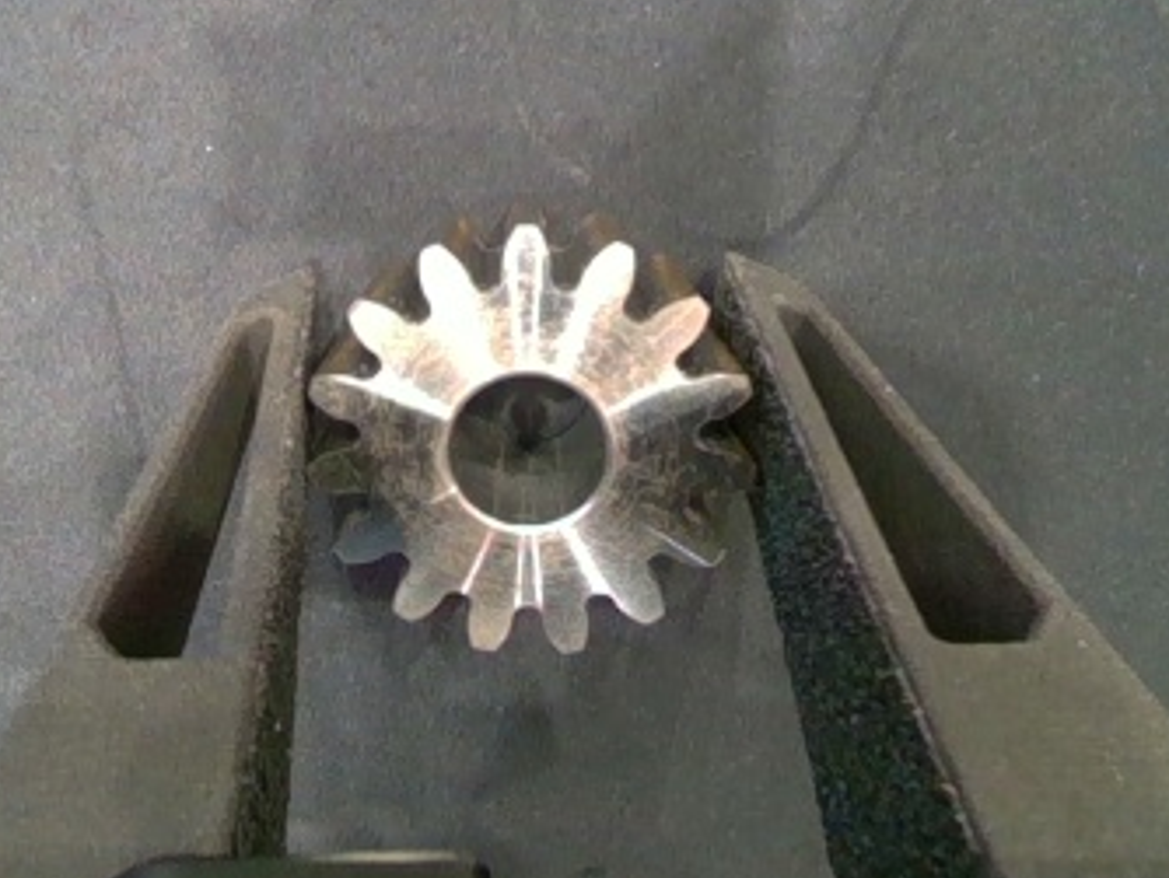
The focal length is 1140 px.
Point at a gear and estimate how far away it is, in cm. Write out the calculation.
Pixel: (537, 466)
Edge pixels: (530, 225), (530, 606)
Size in the image = 606 - 225 = 381 px
Actual size ≈ 3.7 cm
Depth = focal length * actual size / size in the image = 1140 * 3.7 / 381 = 11.1 cm
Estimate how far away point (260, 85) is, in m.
0.12
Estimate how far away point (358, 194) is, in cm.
12.4
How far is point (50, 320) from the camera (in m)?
0.13
